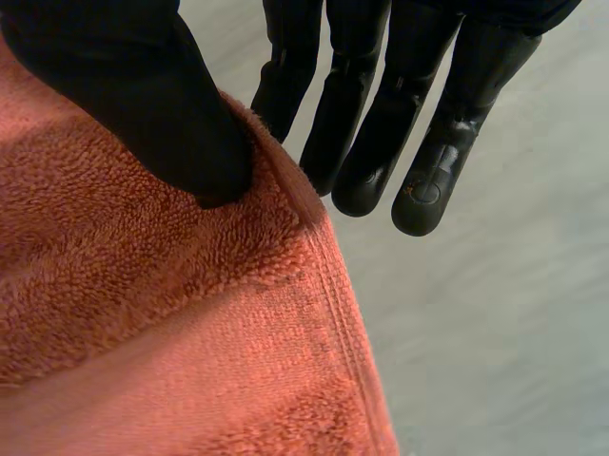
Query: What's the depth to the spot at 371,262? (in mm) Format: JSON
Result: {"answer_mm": 519}
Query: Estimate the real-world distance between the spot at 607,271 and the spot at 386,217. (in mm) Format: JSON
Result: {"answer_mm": 300}
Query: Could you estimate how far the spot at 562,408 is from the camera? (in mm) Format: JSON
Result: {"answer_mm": 493}
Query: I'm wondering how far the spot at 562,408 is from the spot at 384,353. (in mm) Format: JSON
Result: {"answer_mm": 243}
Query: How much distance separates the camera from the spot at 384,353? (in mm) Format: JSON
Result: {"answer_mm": 514}
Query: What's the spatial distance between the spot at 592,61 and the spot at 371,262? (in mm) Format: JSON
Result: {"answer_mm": 403}
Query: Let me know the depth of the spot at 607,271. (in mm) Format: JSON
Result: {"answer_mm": 494}
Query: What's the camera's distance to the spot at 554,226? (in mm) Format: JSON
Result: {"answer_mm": 497}
